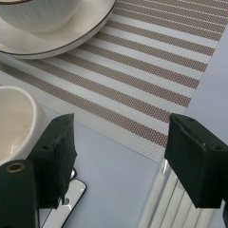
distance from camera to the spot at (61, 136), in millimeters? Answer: 80 mm
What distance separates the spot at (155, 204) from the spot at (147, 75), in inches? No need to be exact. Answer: 5 in
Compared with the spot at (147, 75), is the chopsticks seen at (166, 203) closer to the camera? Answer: yes
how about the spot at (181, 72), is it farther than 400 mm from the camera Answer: no
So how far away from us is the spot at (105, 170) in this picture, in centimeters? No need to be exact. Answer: 18 cm
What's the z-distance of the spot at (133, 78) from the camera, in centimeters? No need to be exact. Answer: 22 cm
